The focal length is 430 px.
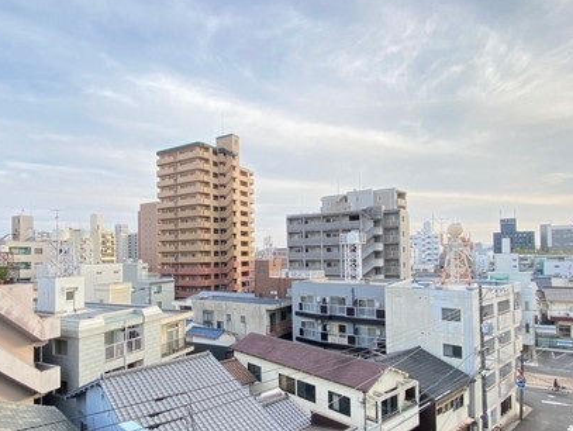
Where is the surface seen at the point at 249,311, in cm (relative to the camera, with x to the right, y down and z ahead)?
(-309, 798, 3467)

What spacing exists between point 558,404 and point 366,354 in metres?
14.4

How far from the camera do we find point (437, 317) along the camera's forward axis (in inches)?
995

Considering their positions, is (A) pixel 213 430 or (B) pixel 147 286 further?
(B) pixel 147 286

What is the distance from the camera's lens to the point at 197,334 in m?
32.1

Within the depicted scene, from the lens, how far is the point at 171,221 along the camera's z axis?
66.2 metres

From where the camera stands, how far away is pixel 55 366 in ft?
57.1

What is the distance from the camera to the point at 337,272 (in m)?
57.1

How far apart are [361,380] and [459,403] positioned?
28.2ft

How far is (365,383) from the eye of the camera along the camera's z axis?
17.5 meters

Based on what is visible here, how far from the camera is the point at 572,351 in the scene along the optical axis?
45.9 meters

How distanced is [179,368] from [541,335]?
155 feet

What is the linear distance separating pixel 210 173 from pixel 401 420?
174 feet

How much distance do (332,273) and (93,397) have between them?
47.0 metres

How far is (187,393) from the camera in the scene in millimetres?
12468

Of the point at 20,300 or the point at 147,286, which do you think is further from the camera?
the point at 147,286

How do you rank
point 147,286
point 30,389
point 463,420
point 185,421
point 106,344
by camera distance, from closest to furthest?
point 185,421
point 30,389
point 106,344
point 463,420
point 147,286

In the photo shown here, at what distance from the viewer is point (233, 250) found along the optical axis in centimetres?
6661

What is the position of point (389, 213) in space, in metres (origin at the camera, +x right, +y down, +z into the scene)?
(13.12, -0.05, 58.24)

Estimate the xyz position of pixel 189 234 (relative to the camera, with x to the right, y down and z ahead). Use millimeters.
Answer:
(-15018, 3018, 64572)

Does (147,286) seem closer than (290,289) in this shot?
No

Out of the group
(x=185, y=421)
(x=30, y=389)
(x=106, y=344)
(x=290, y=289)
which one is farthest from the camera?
(x=290, y=289)

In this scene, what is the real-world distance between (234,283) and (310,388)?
155 ft
